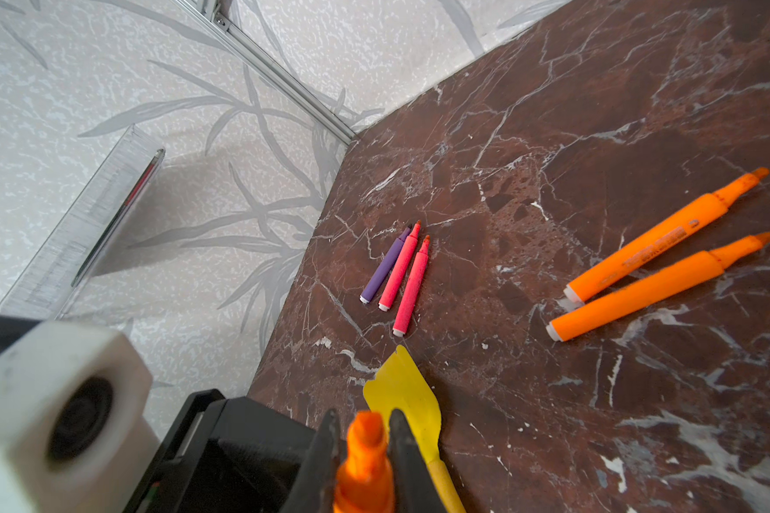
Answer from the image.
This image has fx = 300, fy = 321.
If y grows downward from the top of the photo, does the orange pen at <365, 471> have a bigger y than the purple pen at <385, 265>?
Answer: yes
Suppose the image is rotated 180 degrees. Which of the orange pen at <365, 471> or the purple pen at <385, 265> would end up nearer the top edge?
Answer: the orange pen
